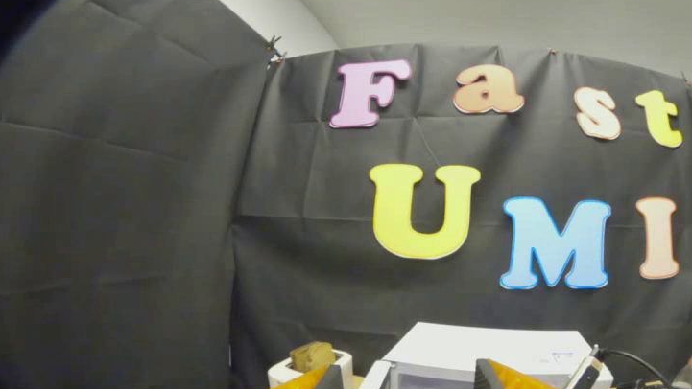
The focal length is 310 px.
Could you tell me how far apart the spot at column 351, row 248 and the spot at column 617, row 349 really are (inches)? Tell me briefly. About 39 in apart.
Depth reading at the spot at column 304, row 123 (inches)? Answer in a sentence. Its depth is about 46 in.
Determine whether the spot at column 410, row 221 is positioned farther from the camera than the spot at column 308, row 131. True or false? False.
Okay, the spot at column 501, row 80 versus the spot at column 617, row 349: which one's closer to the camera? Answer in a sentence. The spot at column 617, row 349 is closer.
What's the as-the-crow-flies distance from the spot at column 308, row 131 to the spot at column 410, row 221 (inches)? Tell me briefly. Straight line: 22 in.
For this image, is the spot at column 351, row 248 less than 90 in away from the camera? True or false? True.
